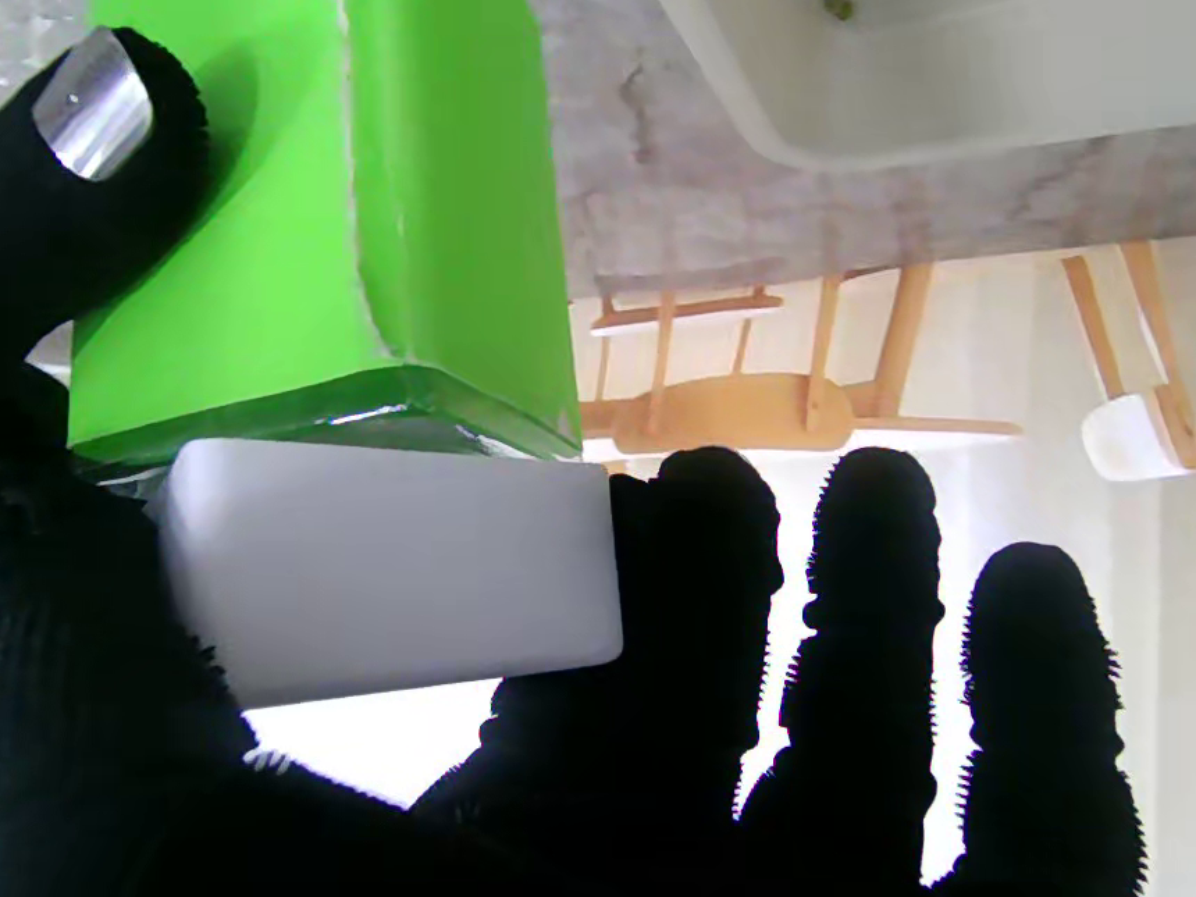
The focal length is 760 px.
1. Quick question, how long is the white handle?
[a] 4.9 cm [b] 2.3 cm
[a]
2. Estimate the distance from the camera to the white handle.
[a] 8.2 cm [b] 2.4 cm [c] 4.5 cm
[a]
3. Tell me the width of the white handle in the real world.
[a] 1.3 cm [b] 2.6 cm
[b]
4. Estimate depth: the green blade.
[a] 13.9 cm [b] 9.6 cm [c] 20.1 cm
[b]
